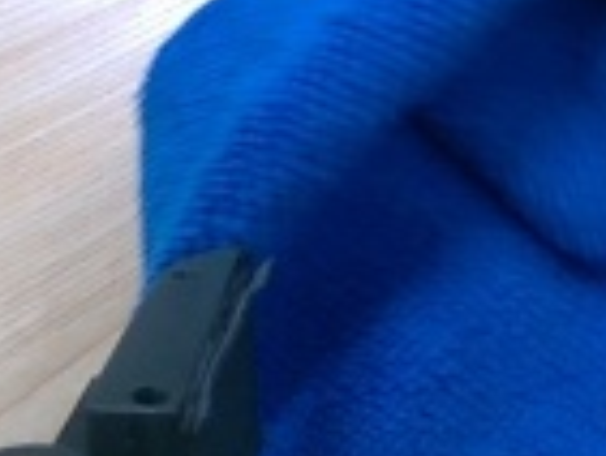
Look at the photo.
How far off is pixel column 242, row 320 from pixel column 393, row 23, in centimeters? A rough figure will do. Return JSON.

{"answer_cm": 5}

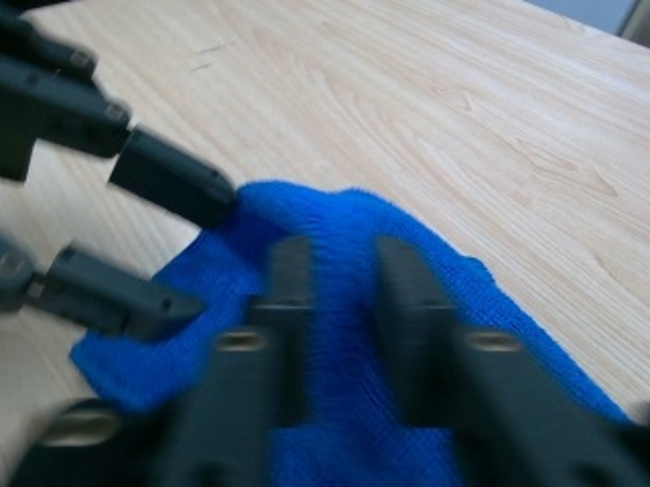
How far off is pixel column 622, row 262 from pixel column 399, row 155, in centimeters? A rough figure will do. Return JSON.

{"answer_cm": 12}

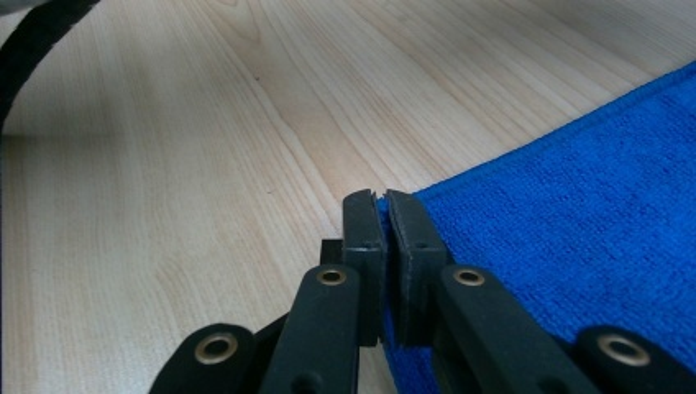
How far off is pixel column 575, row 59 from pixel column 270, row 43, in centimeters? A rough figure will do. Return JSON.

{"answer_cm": 15}

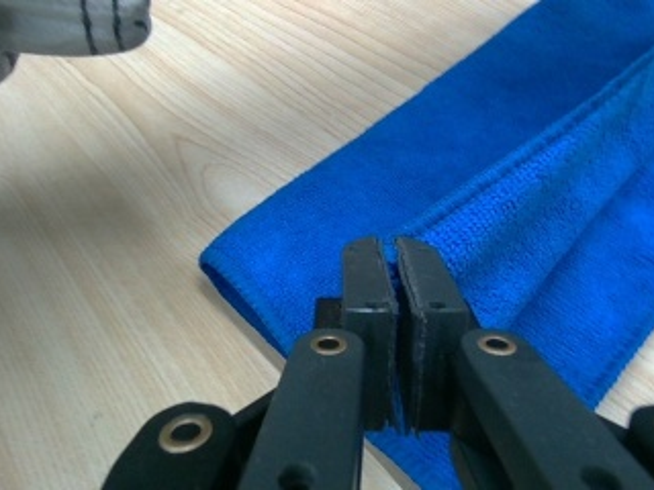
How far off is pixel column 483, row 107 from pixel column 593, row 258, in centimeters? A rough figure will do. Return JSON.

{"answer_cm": 9}

